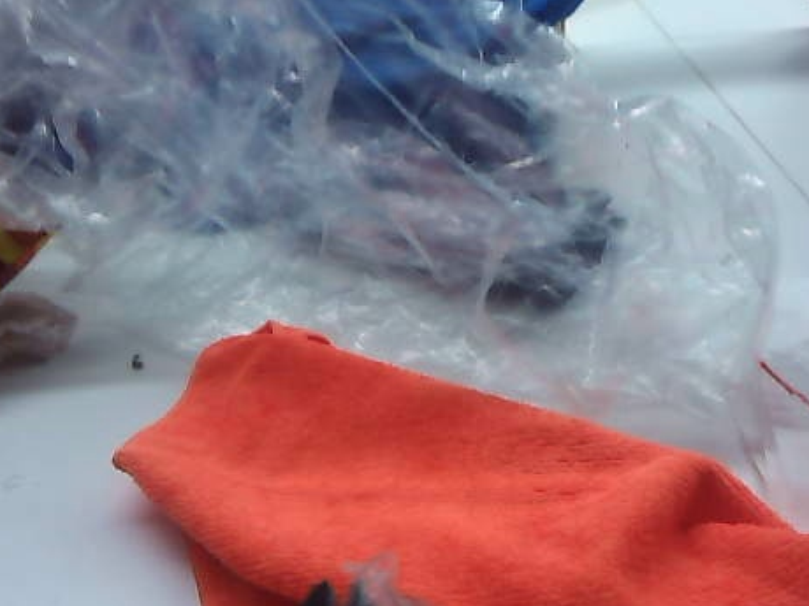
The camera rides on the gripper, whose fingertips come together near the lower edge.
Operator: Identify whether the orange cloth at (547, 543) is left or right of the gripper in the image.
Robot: right
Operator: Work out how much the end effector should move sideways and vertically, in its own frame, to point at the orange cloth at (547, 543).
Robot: 0.045 m to the right; 0.106 m down
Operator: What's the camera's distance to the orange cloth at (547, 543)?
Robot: 0.232 m
